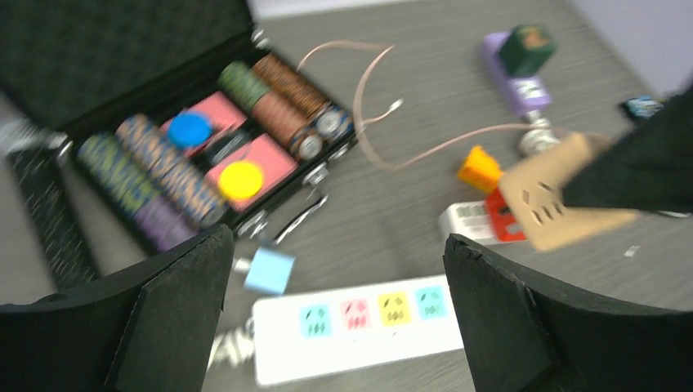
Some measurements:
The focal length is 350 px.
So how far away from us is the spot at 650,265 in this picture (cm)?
About 48.0 cm.

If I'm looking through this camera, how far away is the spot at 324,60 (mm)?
I'd estimate 559 mm.

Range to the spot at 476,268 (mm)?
115 mm.

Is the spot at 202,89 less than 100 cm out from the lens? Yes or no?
Yes

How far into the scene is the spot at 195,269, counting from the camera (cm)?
That's 10.9 cm.

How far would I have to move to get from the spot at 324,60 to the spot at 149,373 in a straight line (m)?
About 0.542 m apart.

